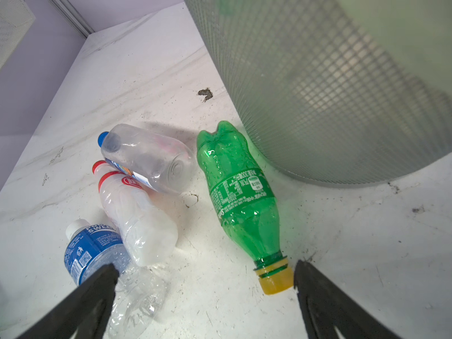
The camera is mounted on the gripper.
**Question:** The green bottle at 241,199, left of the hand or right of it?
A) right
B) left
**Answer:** A) right

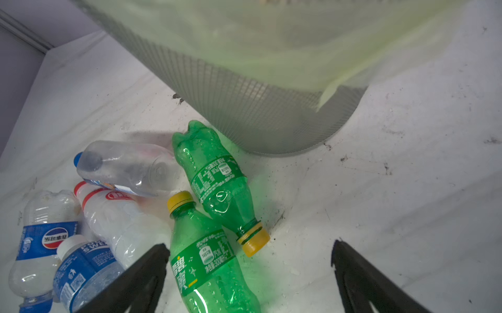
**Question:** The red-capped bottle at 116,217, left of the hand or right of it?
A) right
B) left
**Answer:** B) left

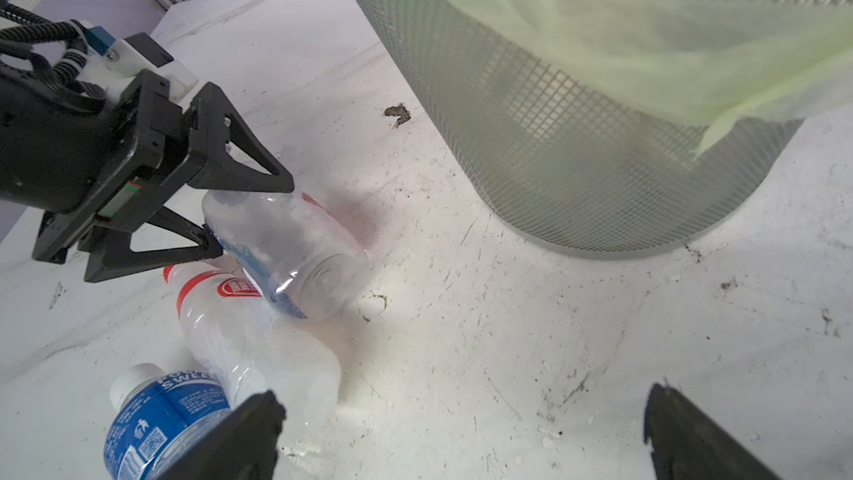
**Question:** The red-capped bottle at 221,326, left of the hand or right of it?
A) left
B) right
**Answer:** A) left

